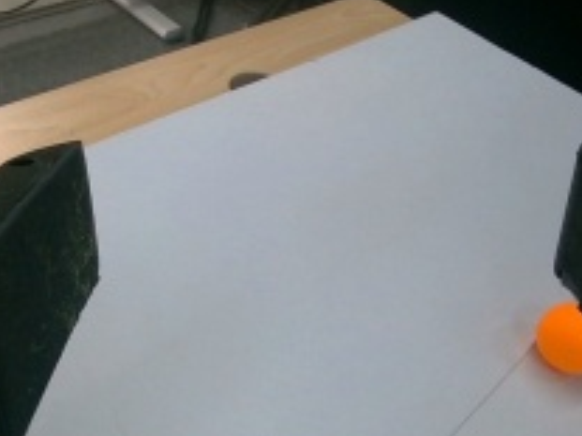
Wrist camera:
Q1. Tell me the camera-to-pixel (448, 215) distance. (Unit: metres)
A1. Pixel (448, 215) has a depth from the camera of 0.439 metres.

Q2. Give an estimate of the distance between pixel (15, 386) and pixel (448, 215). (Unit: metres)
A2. In the real scene, pixel (15, 386) and pixel (448, 215) are separated by 0.392 metres, point to point.

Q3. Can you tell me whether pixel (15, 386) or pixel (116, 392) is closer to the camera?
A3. Comparing pixel (15, 386) and pixel (116, 392), the smaller distance from the camera belongs to pixel (15, 386).

